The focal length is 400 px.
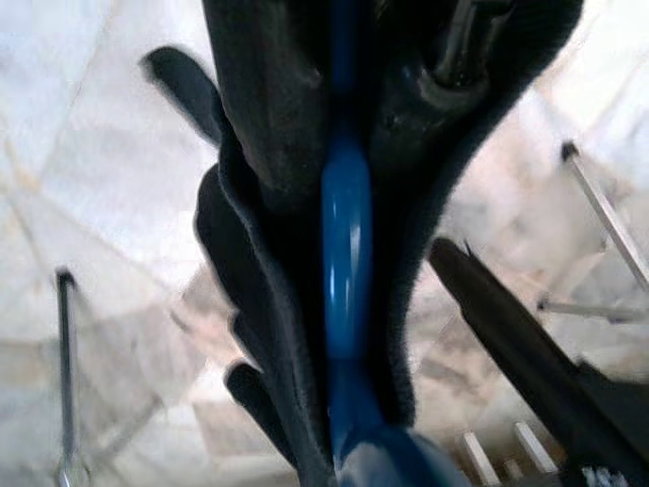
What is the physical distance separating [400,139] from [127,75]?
0.735 m

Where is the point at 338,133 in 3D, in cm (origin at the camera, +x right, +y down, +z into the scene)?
(0.2, -2.0, 6.8)

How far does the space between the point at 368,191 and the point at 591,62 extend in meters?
0.928

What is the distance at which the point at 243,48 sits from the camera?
61 mm

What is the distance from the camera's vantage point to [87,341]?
36.07 inches

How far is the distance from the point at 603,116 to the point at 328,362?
99.0 centimetres

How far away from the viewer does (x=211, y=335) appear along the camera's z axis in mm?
965

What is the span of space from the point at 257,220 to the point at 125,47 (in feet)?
2.340

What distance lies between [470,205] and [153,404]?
0.937m

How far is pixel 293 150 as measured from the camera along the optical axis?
66 millimetres

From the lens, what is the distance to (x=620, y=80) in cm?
79.4

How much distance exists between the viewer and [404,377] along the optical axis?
0.249 ft

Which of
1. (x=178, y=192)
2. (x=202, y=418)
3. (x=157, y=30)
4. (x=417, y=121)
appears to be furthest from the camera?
(x=202, y=418)

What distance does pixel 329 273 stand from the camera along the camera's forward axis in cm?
7.2

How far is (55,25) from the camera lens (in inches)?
24.18

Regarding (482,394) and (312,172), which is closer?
(312,172)

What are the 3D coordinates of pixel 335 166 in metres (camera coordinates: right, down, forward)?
(0.002, -0.014, 0.067)

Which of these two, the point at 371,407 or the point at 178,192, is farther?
the point at 178,192

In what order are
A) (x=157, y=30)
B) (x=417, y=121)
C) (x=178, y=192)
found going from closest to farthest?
(x=417, y=121) < (x=157, y=30) < (x=178, y=192)

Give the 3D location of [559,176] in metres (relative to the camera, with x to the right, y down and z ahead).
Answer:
(0.517, -0.162, 0.884)

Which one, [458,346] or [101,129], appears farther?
[458,346]

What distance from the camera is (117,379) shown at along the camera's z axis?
3.249 feet

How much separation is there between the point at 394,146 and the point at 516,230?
0.983m
